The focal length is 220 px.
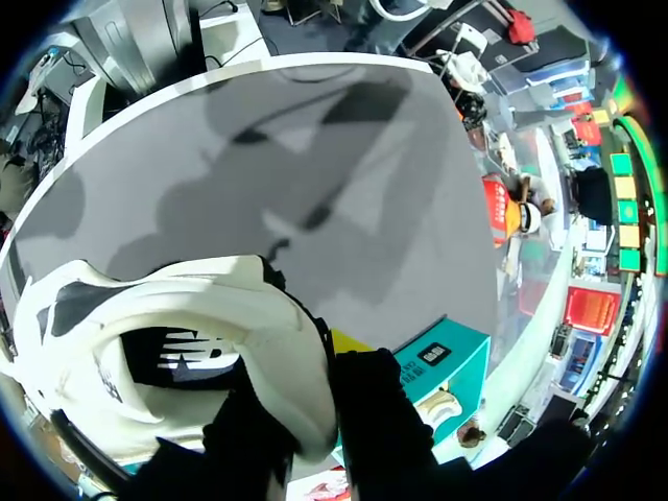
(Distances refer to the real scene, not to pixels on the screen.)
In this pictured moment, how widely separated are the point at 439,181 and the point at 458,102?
5.597 feet

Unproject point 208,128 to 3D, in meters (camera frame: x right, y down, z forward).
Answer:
(-0.190, -0.194, 0.285)

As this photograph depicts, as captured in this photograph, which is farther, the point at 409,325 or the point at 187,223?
the point at 409,325

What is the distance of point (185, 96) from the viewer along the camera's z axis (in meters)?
0.263

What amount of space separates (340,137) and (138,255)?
15.71 inches

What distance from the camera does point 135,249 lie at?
259mm

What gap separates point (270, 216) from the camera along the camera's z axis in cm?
32.9

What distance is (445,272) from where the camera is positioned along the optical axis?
1.484 feet

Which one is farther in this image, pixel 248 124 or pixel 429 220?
pixel 429 220

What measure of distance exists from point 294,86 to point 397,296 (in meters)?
0.447

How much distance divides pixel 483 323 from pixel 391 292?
1.393 ft

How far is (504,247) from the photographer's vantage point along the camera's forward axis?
180.5 centimetres

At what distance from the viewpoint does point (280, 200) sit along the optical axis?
0.331 m

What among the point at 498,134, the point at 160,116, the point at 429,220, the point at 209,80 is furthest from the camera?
the point at 498,134

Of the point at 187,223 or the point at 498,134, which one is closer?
the point at 187,223

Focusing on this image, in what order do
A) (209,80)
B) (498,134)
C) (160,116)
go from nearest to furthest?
(160,116) → (209,80) → (498,134)

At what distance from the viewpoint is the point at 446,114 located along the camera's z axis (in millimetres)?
441

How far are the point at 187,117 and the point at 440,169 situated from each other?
52.5cm

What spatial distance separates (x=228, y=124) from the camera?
11.60 inches

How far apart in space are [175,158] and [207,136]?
0.203 ft

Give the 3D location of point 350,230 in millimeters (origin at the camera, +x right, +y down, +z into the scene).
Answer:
(42, -31, 370)

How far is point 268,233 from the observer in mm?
329

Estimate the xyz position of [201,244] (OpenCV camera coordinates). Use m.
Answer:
(-0.185, -0.006, 0.298)
